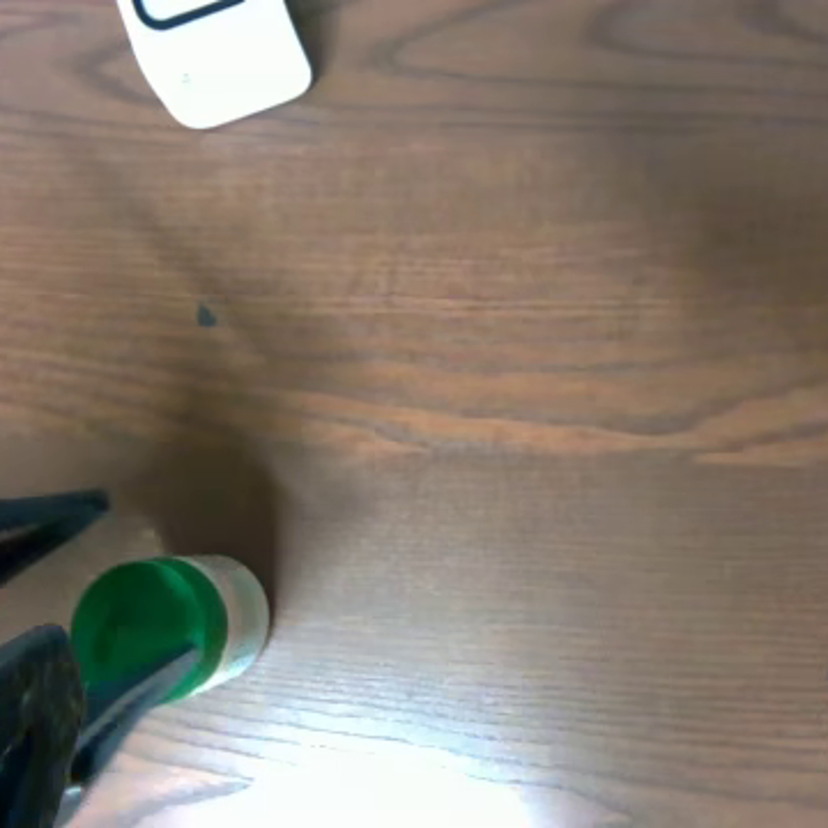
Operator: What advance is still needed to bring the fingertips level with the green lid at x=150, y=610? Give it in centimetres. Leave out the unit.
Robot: 18.5
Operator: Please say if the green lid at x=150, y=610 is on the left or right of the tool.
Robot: left
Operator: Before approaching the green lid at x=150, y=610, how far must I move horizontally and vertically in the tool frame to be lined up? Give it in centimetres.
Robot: left 12.7, down 14.2
